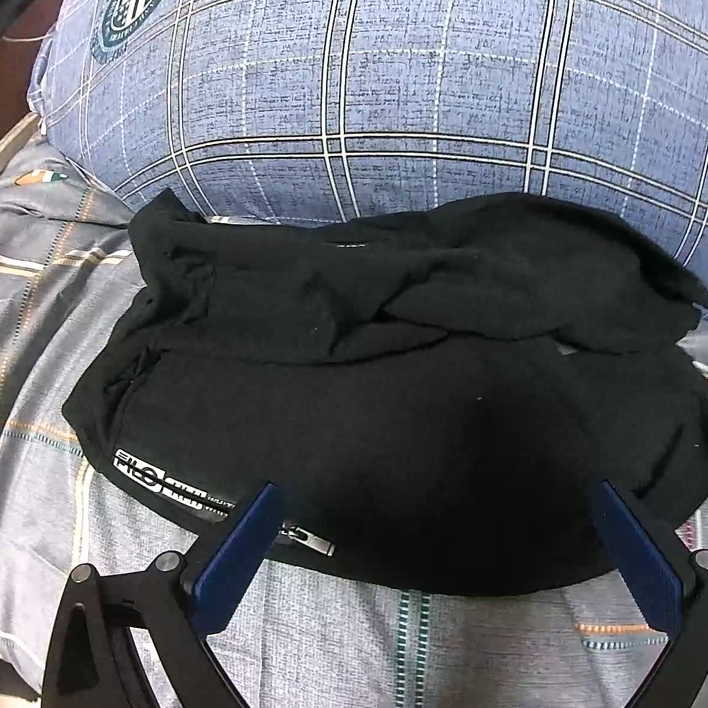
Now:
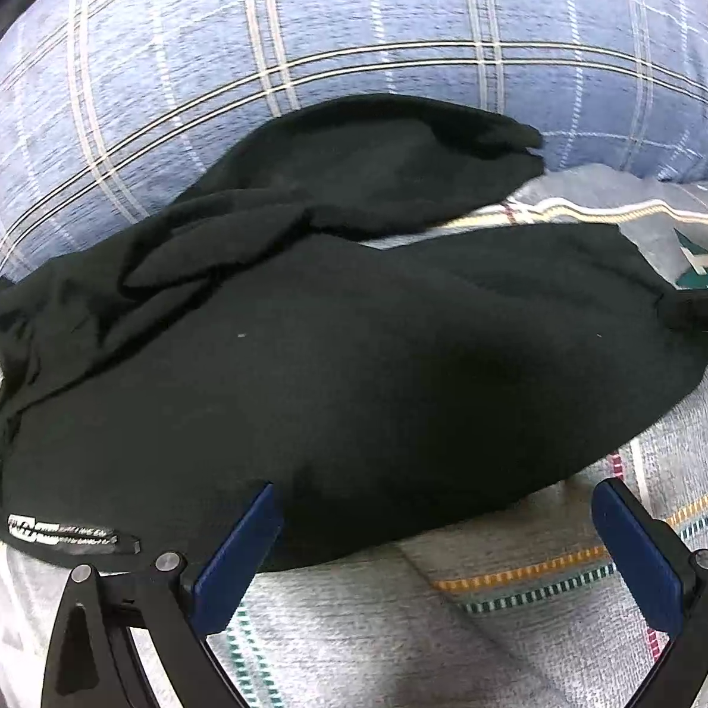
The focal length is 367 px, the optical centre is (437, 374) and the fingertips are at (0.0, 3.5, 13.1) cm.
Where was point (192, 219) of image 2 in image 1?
[449, 270]
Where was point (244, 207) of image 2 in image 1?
[497, 280]
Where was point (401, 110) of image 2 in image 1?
[621, 235]
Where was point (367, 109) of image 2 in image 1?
[597, 222]
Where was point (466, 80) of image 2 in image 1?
[677, 229]
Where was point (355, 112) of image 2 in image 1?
[587, 218]
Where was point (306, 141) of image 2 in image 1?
[538, 224]
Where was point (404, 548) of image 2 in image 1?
[568, 598]
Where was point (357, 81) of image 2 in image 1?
[600, 194]
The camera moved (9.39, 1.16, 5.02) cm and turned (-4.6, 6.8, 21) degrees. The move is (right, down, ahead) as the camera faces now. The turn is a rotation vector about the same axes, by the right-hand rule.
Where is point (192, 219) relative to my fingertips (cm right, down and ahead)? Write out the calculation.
Same point in image 1: (449, 270)
Lens distortion: too large to triangulate
Depth by eye ≈ 15.3 cm
Right of the camera ≈ -13.3 cm
Down from the camera ≈ -8.4 cm
From the fingertips = (right, down, depth) − fingertips = (-13.3, -8.4, 15.3) − (0.0, 3.5, 13.1) = (-13.3, -11.9, 2.2) cm
Between the fingers? no
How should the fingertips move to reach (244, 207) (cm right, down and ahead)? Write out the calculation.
Same point in image 1: (497, 280)
Lens distortion: too large to triangulate
Depth by eye ≈ 16.4 cm
Right of the camera ≈ -10.5 cm
Down from the camera ≈ -9.1 cm
From the fingertips = (right, down, depth) − fingertips = (-10.5, -9.1, 16.4) − (0.0, 3.5, 13.1) = (-10.5, -12.6, 3.3) cm
Between the fingers? no
